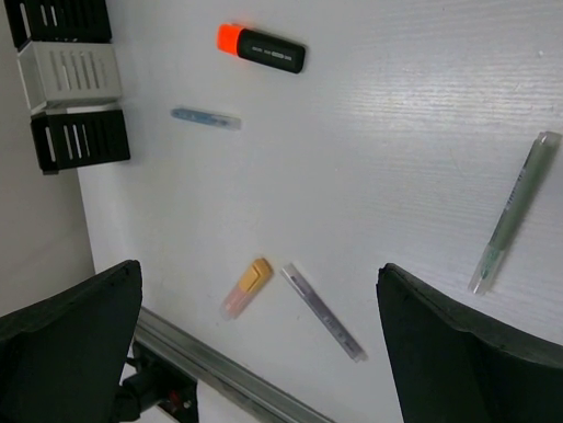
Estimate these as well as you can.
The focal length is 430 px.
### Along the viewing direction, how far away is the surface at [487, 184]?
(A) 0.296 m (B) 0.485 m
(A)

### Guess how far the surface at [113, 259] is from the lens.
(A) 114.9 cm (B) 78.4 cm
(B)

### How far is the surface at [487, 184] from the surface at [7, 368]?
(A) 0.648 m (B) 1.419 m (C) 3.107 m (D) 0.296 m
(D)

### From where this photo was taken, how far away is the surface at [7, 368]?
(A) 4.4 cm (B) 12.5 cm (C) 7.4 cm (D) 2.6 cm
(C)

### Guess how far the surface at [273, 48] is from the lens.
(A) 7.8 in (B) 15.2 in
(B)

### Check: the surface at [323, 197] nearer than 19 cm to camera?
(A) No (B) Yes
(A)

